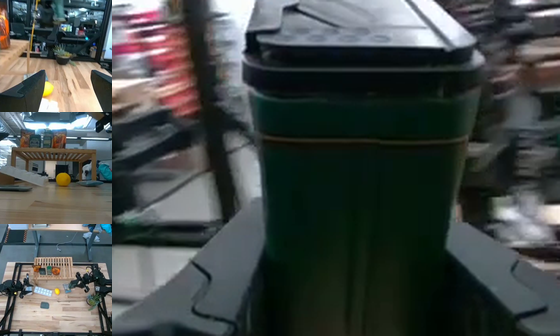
1. Is the spot at (283,54) out past 4 cm from the camera? Return a boolean.
true
2. What is the Euclidean distance between the spot at (342,252) and the spot at (273,8) (cm)?
3.8 cm
3. What's the distance from my viewpoint to the spot at (253,279) (cm)?
7.1 cm
4. Depth of the black lid at (362,19) from the viewer (cm)?
7.4 cm
5. Distance from camera to the spot at (289,38): does it exceed 5 cm? Return a boolean.
true
6. So how far away from us is the spot at (342,252) in this picture (cm)?
7.5 cm
7. What distance is the spot at (273,8) from the camera at (cm)?
7.5 cm
8. how far away is the spot at (257,71) from the black lid at (362,19)
Report lengths in cm.
1.9 cm
